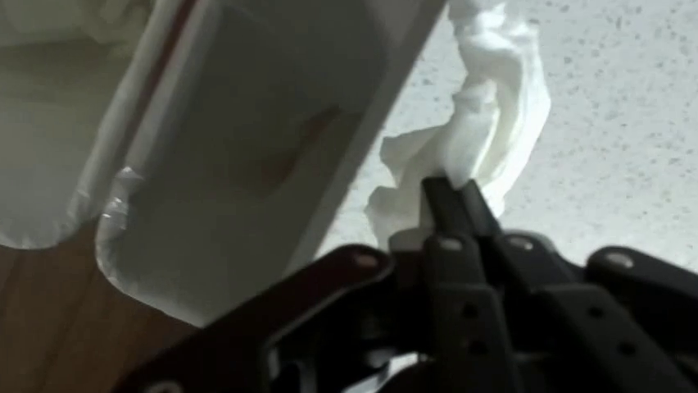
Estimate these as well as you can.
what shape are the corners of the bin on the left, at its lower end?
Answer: rounded
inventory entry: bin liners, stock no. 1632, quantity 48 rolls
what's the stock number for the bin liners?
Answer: the stock number for the bin liners is 1632.
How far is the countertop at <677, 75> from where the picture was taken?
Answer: I'd estimate 0.269 metres.
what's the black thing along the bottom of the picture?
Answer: a robotic gripper
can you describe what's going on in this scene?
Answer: a black gripper is at a crumpled, white tissue-like piece lying on a pale speckled surface. next to it are open containers that look lined with thin plastic, and a bit of brown wood-look surface shows in the lower left corner.
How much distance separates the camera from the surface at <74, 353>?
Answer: It's about 1.243 metres away.
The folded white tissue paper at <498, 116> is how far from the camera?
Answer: 0.159 metres.
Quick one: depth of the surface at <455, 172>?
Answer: About 0.159 metres from the camera.
